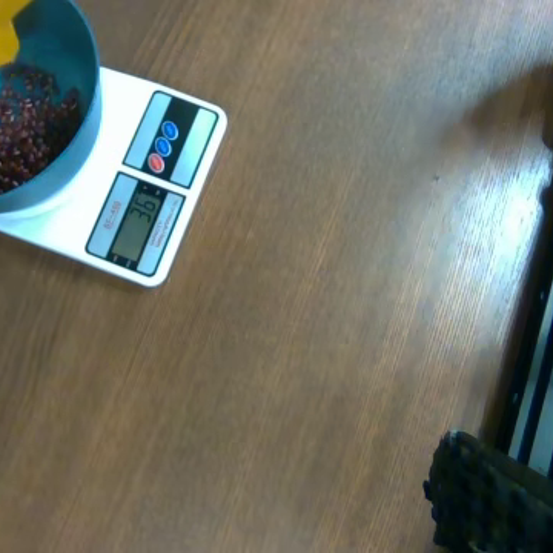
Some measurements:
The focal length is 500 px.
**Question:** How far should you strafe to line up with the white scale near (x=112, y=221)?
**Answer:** Left 7.2 centimeters

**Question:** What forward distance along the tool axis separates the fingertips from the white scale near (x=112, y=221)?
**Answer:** 28.4 centimeters

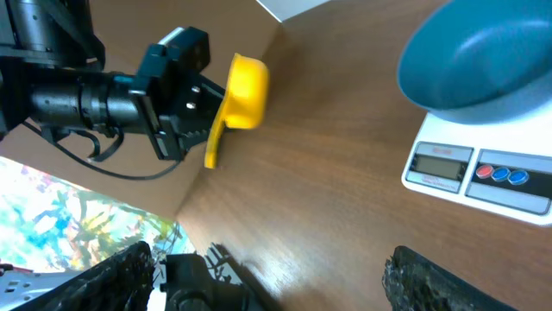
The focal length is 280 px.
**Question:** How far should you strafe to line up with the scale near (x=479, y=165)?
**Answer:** Right 22.4 centimeters

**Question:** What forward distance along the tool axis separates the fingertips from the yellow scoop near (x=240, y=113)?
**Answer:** 15.3 centimeters

